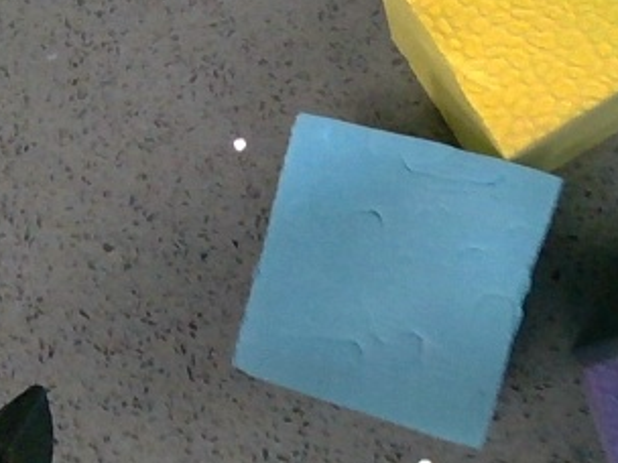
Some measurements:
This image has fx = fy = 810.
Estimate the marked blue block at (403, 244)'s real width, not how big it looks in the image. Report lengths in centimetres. Approximately 5.7 centimetres.
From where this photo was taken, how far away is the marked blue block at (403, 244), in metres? Roughly 0.174 metres from the viewpoint.
